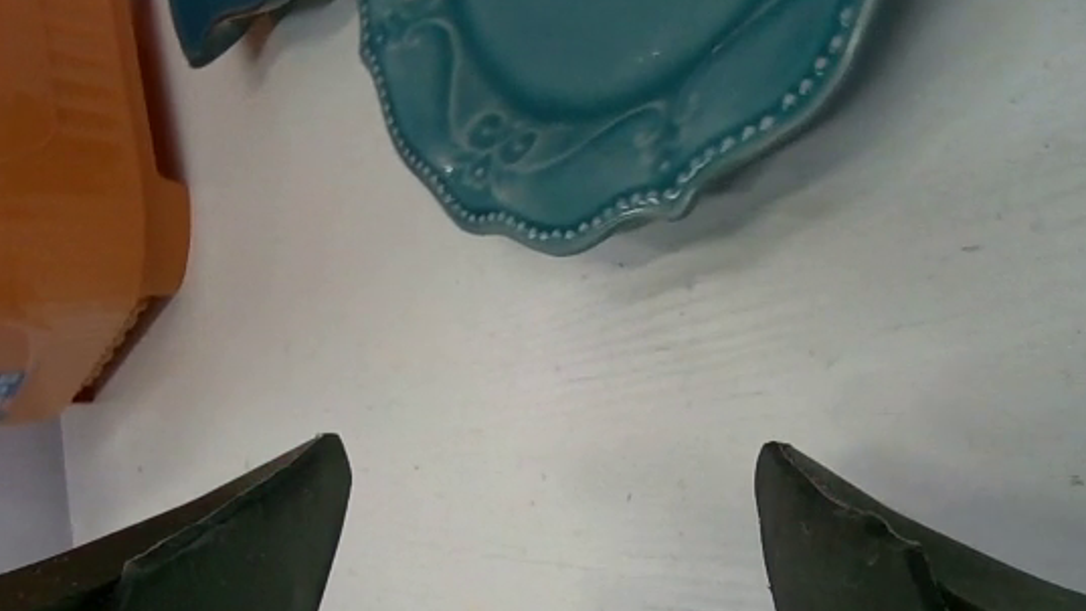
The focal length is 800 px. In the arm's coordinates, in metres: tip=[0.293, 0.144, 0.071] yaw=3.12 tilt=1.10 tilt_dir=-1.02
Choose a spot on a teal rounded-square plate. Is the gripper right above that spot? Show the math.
Teal rounded-square plate: pixel (589, 43)
Going straight down, the gripper lands at: (726, 439)
Gap right in the image: about -0.035 m
Gap up in the image: about 0.099 m
Image right, in the arm's axes = (cos(yaw), sin(yaw)) = (cos(3.12), sin(3.12)) = (-1.000, 0.022)
Image up, in the arm's axes = (-sin(yaw), cos(yaw)) = (-0.022, -1.000)
Move = gap right * image right + gap up * image up = -0.035 * (-1.000, 0.022) + 0.099 * (-0.022, -1.000) = (0.033, -0.100) m
Goal = tip + move = (0.293, 0.144) + (0.033, -0.100) = (0.326, 0.044) m
Distance to move = sqrt(0.033^2 + (-0.100)^2) = 0.105 m
Lined up (within 0.02 m)? 0.105 >= 0.02, so no
